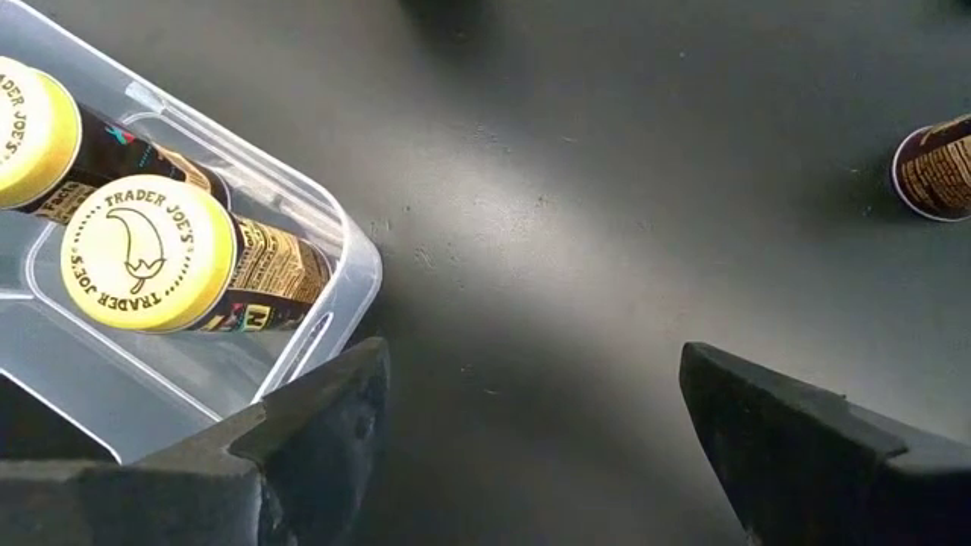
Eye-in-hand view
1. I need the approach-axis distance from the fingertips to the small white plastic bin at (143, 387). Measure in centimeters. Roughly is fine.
Roughly 12 cm ahead of the tips.
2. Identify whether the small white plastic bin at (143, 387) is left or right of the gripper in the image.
Left!
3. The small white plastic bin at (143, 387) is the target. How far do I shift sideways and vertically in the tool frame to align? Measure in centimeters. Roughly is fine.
Shift 19 cm to the left and 8 cm down.
